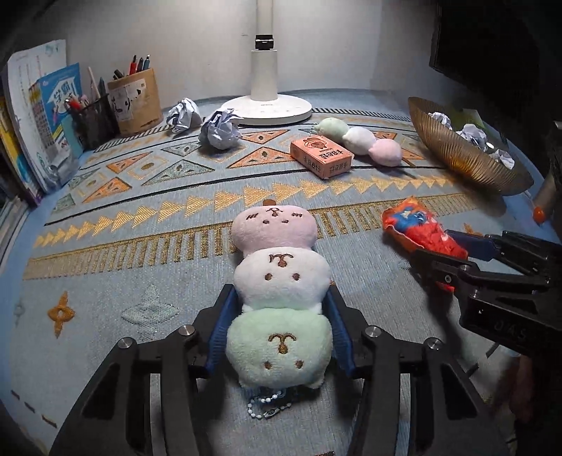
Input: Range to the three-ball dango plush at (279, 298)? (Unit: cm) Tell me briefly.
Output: The three-ball dango plush at (279, 298) appears at a camera distance of 10.0 cm.
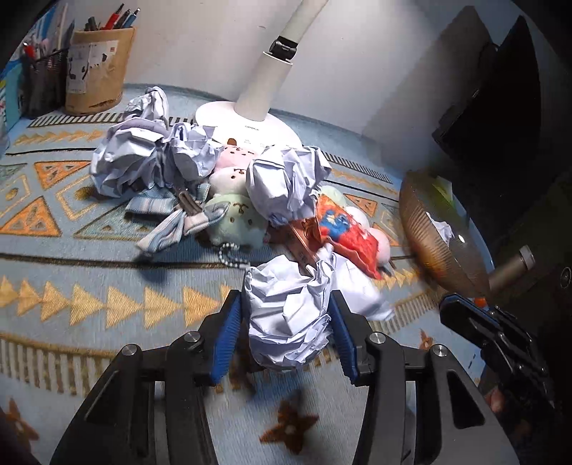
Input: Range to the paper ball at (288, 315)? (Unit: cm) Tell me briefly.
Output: The paper ball at (288, 315) appears at a camera distance of 9.2 cm.
